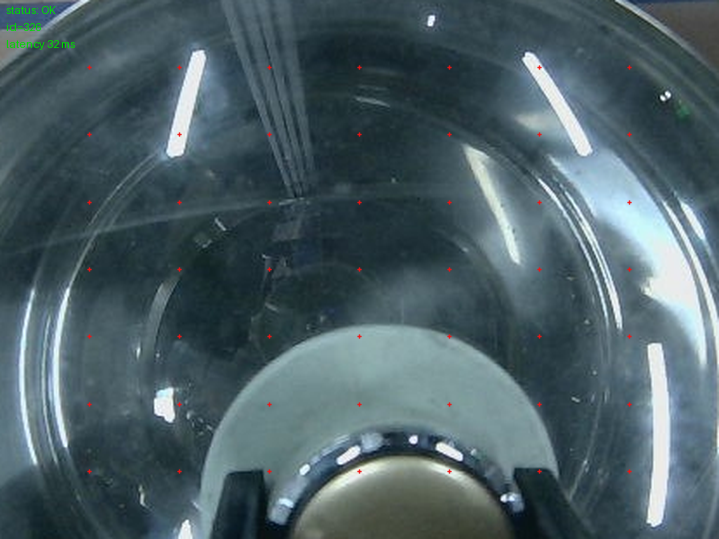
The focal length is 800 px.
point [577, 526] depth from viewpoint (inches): 5.3
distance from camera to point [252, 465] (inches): 5.9
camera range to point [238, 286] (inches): 8.6
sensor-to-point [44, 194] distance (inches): 7.6
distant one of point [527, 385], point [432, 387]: point [527, 385]
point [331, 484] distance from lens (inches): 5.2
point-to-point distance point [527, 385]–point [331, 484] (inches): 4.3
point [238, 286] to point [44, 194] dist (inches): 2.2
